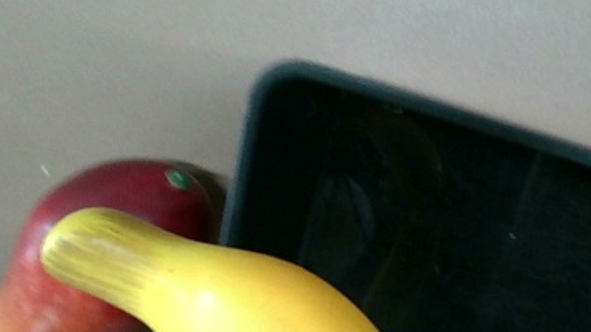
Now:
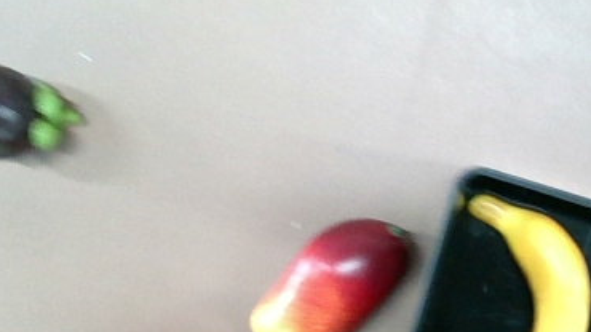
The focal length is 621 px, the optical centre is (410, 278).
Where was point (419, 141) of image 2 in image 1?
[219, 27]
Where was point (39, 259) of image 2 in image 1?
out of view
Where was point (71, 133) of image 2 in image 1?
out of view
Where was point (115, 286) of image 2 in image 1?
out of view
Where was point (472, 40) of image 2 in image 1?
out of view
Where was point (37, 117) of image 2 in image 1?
out of view
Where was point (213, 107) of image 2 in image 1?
out of view
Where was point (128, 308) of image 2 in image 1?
out of view
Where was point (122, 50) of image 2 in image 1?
out of view
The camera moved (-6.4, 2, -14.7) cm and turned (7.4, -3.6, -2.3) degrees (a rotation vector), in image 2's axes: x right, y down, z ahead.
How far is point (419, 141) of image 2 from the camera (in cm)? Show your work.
In image 1: (219, 27)
Lens distortion: small
Without the rotation = (219, 27) rotated by (-7.4, 3.6, 2.3) degrees = (276, 113)
Disparity in x = 276 - 419 = -143 px
Pixels from centre = 276 - 410 = -134 px
Depth = (focal length * move right - pixels from centre * move ahead) / disparity = (621 * (-6.4) - (-134) * (-14.7)) / (-143) = (-3974.4 - 1969.8) / (-143) = -5944.2 / (-143) = 41.6 cm
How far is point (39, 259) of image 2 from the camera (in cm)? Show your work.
In image 1: out of view, so can't triangulate
Estimated depth: about 46.6 cm
